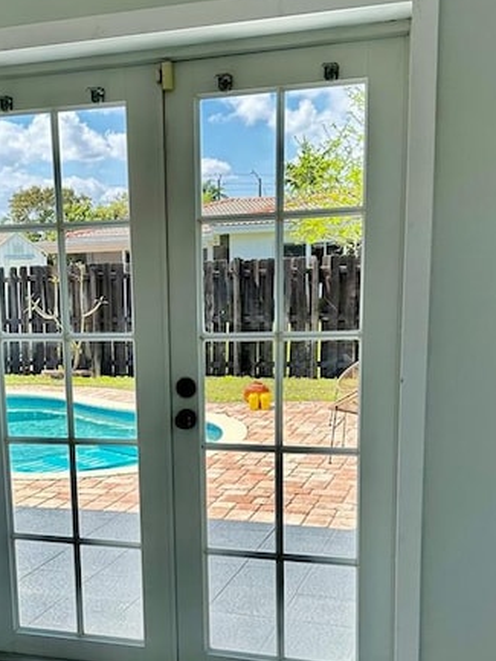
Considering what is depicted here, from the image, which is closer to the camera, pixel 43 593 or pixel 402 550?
pixel 402 550

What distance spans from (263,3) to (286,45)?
0.17m

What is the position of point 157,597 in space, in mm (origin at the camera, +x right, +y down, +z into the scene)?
(-305, 914, 2711)

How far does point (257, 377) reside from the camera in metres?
2.61

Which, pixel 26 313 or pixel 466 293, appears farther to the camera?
pixel 26 313

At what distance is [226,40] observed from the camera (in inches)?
101

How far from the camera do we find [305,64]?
2.54 m

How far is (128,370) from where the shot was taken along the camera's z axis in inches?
107

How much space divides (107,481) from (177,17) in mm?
1434

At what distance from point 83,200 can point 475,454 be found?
1.44 metres

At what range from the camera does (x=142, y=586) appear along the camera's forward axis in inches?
107

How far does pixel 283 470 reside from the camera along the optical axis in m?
2.61

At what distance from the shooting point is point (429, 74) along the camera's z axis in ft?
7.56

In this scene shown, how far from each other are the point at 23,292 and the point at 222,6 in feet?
3.51

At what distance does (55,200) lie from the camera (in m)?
2.73

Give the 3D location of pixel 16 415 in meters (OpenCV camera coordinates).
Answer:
(-0.82, 0.30, 2.82)

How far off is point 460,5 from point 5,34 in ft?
4.20

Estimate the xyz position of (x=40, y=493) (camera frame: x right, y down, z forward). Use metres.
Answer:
(-0.73, 0.57, 2.81)

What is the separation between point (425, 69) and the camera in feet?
7.57

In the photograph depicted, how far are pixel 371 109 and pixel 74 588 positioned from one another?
1.82 m
